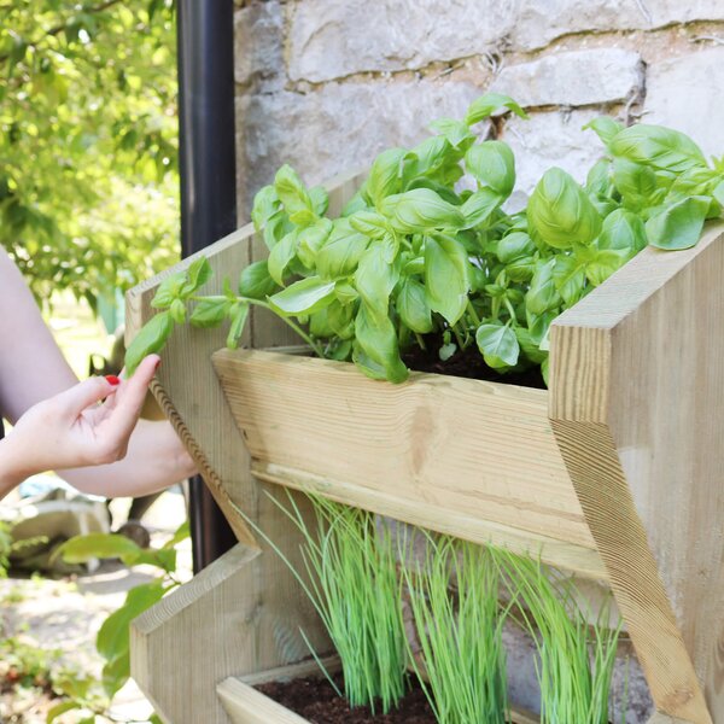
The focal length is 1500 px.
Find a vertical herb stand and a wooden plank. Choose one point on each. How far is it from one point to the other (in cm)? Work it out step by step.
Vertical herb stand: at (460, 474), depth ≈ 124.9 cm
Wooden plank: at (409, 444), depth ≈ 128.5 cm
Difference in the image plane ≈ 4.7 cm
Depth difference = 128.5 - 124.9 = 3.6 cm
Total distance = sqrt(difference in the image plane^2 + depth difference^2) = sqrt(4.7^2 + 3.6^2) = 5.9 cm
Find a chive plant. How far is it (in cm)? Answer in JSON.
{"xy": [352, 597], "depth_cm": 152.7}
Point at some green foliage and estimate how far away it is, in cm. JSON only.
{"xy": [459, 244], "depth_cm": 121.3}
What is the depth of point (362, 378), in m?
1.308
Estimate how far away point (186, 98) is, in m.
1.796
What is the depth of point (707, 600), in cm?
114.2
